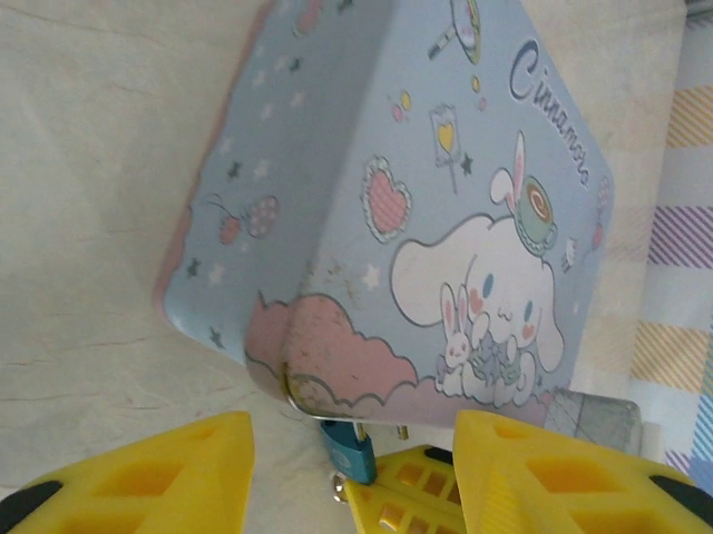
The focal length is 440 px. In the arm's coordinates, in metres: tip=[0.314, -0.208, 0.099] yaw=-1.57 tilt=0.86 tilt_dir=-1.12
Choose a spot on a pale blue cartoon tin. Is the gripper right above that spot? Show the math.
Pale blue cartoon tin: pixel (446, 167)
Where the gripper would land: (333, 424)
Offset right in the picture ~ 0.038 m
Offset up in the picture ~ 0.058 m
Picture right, in the arm's axes = (cos(yaw), sin(yaw)) = (cos(-1.57), sin(-1.57)) = (0.001, -1.000)
Picture up, in the arm's axes = (-sin(yaw), cos(yaw)) = (1.000, 0.001)
Move = offset right * picture right + offset up * picture up = 0.038 * (0.001, -1.000) + 0.058 * (1.000, 0.001) = (0.058, -0.038) m
Goal = tip + move = (0.314, -0.208) + (0.058, -0.038) = (0.372, -0.246) m
Distance to move = sqrt(0.058**2 + (-0.038)**2) = 0.069 m
Lined up (within 0.02 m)? 0.069 >= 0.02, so no
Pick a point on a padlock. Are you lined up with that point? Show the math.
Padlock: pixel (351, 444)
Where the gripper would land: (333, 424)
Offset right in the picture ~ 0.058 m
Offset up in the picture ~ -0.048 m
Picture right, in the arm's axes = (cos(yaw), sin(yaw)) = (cos(-1.57), sin(-1.57)) = (0.001, -1.000)
Picture up, in the arm's axes = (-sin(yaw), cos(yaw)) = (1.000, 0.001)
Move = offset right * picture right + offset up * picture up = 0.058 * (0.001, -1.000) + (-0.048) * (1.000, 0.001) = (-0.048, -0.058) m
Goal = tip + move = (0.314, -0.208) + (-0.048, -0.058) = (0.266, -0.266) m
Distance to move = sqrt((-0.048)**2 + (-0.058)**2) = 0.075 m
Lined up (within 0.02 m)? 0.075 >= 0.02, so no
